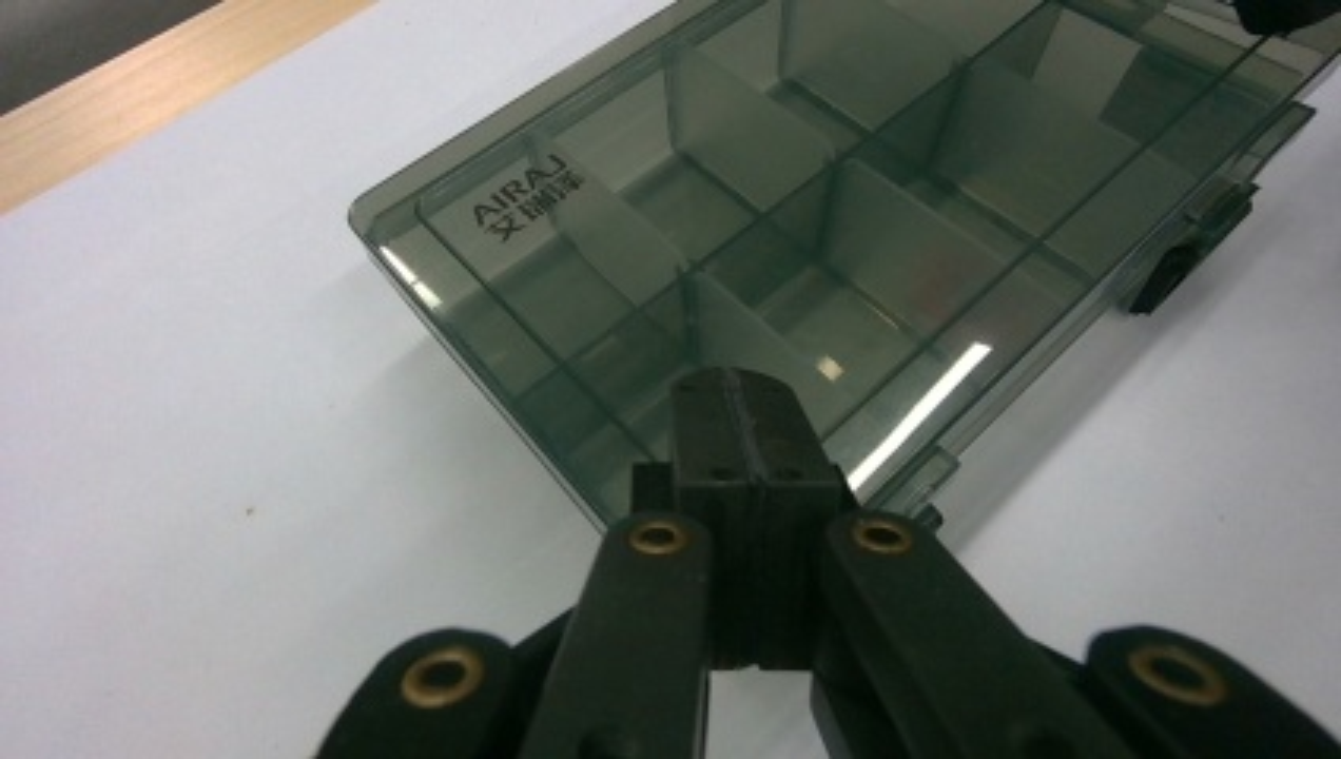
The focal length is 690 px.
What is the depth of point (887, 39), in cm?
19.0
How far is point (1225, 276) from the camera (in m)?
0.188
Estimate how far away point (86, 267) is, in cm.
22.5
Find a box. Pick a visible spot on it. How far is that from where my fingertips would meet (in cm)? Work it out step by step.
Where the fingertips would meet: at (728, 425), depth: about 11.4 cm
Box: at (823, 203), depth: about 17.3 cm
Forward = object depth - fingertip depth = 17.3 - 11.4 = 5.9 cm
Right of the fingertips: about 2.9 cm
Down from the fingertips: about -5.2 cm
Distance = sqrt(forward^2 + right^2 + down^2) = sqrt(5.9^2 + 2.9^2 + (-5.2)^2) = 8.4 cm
